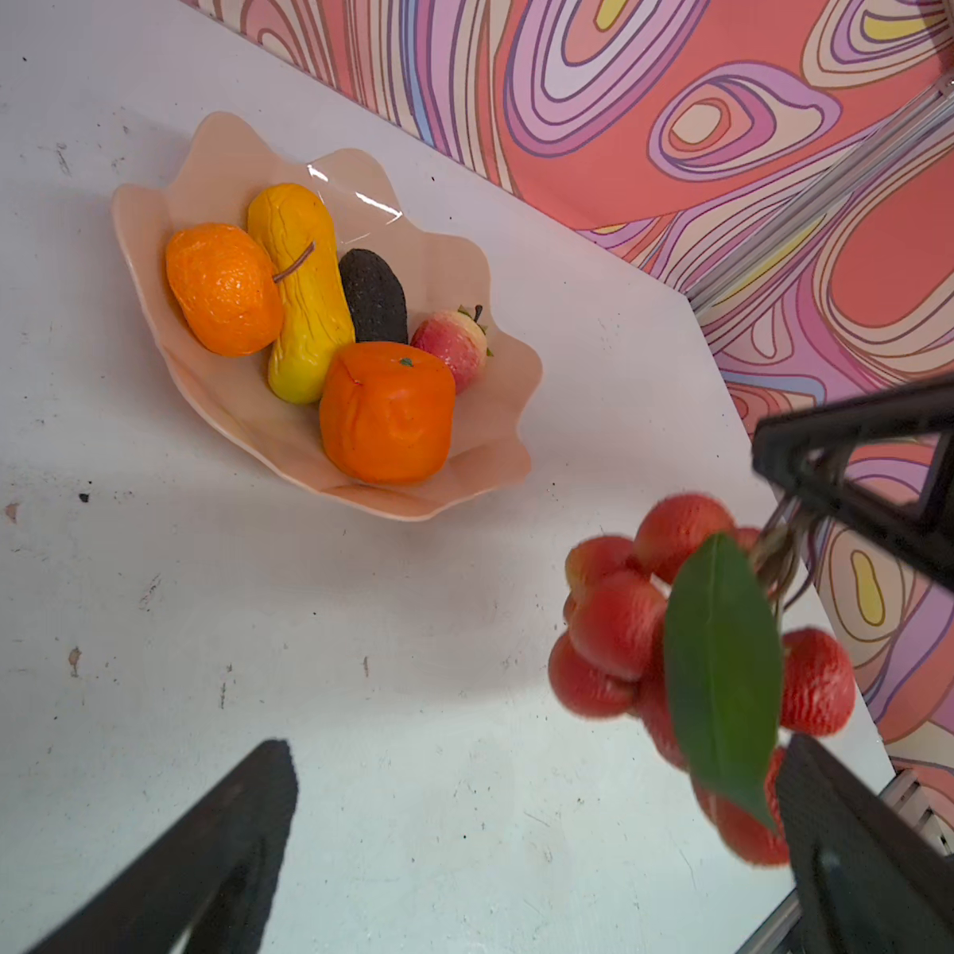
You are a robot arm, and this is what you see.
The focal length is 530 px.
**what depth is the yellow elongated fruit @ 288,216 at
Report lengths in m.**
0.302 metres

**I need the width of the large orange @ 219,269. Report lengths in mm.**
46 millimetres

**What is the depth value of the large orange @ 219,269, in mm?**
253 millimetres

